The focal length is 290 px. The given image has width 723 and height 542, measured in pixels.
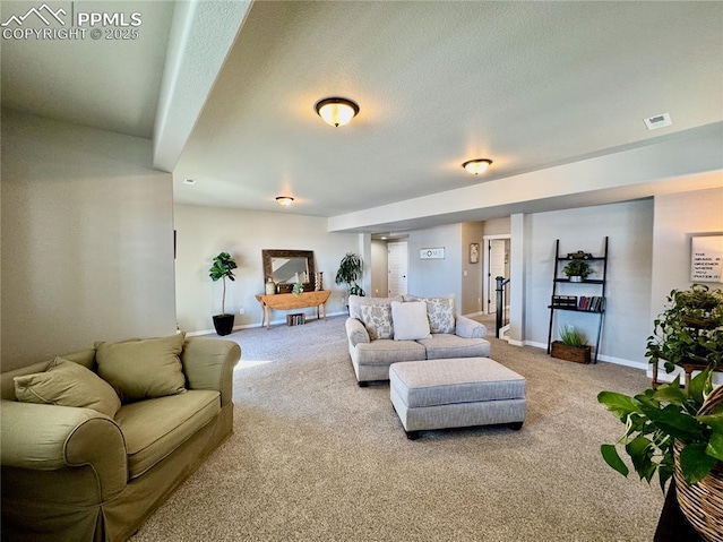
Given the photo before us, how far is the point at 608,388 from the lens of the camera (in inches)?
120

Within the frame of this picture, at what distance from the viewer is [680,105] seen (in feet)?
6.70

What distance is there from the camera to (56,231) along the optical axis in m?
2.22

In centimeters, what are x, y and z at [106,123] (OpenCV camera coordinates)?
(-201, -116, 231)

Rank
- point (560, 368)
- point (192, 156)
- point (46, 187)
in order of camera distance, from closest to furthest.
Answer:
point (46, 187)
point (192, 156)
point (560, 368)

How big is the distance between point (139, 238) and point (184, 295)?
326 cm

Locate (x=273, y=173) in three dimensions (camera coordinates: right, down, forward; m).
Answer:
(-1.07, -1.18, 3.55)

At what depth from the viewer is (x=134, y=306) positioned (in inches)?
100

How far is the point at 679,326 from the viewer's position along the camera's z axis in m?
2.65

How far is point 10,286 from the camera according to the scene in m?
2.07

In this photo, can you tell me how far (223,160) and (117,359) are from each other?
6.91 ft

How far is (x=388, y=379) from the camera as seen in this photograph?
3.15 metres

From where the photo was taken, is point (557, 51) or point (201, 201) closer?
point (557, 51)

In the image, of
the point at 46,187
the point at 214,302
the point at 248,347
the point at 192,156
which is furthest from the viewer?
the point at 214,302

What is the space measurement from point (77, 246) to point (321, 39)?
2399mm

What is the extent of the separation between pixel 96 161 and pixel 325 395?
2837mm

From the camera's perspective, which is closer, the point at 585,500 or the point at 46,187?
the point at 585,500

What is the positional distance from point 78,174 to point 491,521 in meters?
3.63

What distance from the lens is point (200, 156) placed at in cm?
300

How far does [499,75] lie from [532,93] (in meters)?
0.35

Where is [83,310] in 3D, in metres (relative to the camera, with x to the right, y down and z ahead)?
(-2.20, 0.31, 2.33)

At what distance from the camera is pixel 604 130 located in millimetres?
2423

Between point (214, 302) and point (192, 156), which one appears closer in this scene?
point (192, 156)
